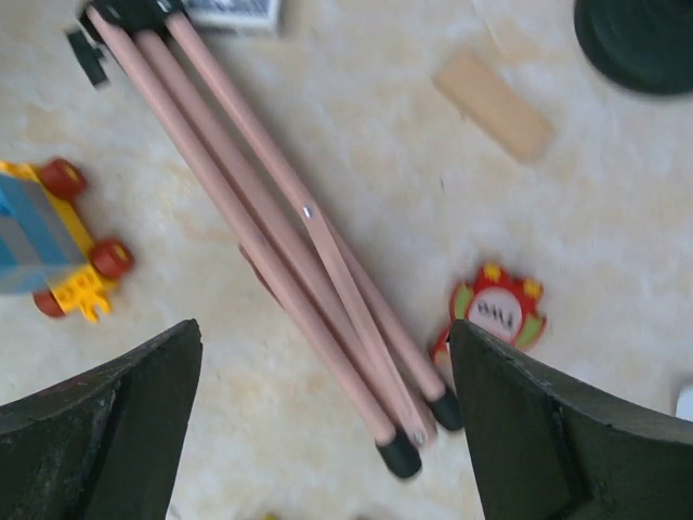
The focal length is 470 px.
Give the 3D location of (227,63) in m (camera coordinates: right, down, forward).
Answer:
(-0.080, -0.132, 0.312)

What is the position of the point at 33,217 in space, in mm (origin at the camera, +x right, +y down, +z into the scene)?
(-181, -25, 265)

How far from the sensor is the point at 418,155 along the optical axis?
30.0cm

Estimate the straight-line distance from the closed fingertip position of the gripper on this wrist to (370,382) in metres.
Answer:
0.133

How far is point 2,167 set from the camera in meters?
0.296

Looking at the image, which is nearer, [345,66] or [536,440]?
[536,440]

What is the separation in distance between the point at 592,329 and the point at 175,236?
0.900 ft

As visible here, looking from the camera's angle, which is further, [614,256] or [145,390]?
[614,256]

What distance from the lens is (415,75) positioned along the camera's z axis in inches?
11.87

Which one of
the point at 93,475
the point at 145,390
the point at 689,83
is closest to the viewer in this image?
the point at 93,475

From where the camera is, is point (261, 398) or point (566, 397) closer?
point (566, 397)

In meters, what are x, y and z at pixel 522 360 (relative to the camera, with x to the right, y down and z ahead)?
(0.040, 0.023, 0.107)

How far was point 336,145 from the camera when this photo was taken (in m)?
0.305

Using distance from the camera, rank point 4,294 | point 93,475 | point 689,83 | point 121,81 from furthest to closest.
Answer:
point 121,81 → point 689,83 → point 4,294 → point 93,475

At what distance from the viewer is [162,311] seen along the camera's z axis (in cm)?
31.4

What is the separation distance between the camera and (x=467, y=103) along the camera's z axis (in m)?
0.286

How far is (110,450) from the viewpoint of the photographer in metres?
0.085

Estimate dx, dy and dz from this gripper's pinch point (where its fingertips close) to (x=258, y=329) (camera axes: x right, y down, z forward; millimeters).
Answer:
(-52, 25, 159)

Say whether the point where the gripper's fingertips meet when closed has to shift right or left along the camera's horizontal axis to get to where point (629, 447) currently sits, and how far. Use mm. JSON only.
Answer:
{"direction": "right", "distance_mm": 43}

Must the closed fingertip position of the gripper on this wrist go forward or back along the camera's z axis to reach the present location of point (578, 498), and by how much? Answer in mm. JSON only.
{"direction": "back", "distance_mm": 77}

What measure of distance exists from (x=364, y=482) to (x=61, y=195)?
0.272m

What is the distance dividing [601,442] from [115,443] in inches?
3.27

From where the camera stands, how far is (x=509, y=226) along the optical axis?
0.967ft

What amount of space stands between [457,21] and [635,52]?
106mm

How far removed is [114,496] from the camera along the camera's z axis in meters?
0.087

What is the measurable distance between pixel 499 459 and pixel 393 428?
165 millimetres

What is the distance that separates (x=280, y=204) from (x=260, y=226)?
0.089ft
